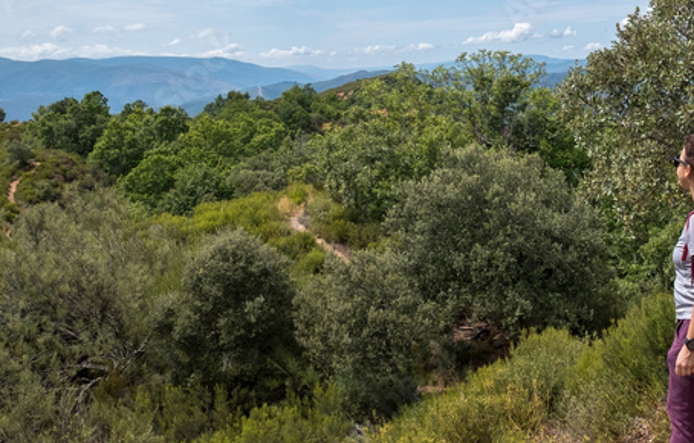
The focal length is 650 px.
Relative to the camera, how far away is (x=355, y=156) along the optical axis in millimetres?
25401

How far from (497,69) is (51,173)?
40069 mm

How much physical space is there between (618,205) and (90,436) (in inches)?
324

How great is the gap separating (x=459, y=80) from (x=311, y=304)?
19.8 meters

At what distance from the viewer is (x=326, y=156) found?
26.4 meters

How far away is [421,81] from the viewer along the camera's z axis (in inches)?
1330

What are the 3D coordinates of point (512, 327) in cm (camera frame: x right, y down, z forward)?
(422, 265, 1598)

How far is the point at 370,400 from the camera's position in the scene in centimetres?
1351

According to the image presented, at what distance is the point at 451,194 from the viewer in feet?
56.0

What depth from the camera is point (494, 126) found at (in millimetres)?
31076

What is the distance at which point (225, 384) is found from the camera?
49.7 feet

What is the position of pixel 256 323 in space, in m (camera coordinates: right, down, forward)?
(-1.77, 2.11, 14.87)

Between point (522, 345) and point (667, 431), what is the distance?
5628 mm

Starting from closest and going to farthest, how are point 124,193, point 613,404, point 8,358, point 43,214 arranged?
point 613,404 < point 8,358 < point 43,214 < point 124,193

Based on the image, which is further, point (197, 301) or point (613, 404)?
point (197, 301)

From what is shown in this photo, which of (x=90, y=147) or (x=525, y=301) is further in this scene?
(x=90, y=147)

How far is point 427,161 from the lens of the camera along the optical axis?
25.1 metres

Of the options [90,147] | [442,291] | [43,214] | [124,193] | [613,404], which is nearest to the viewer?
[613,404]

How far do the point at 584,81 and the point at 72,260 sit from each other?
487 inches

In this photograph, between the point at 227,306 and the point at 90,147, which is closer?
the point at 227,306

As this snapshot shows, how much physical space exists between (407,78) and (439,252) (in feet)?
64.2

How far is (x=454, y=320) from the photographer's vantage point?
1747cm

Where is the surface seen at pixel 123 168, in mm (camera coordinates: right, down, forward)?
(-19663, -5201, 65156)
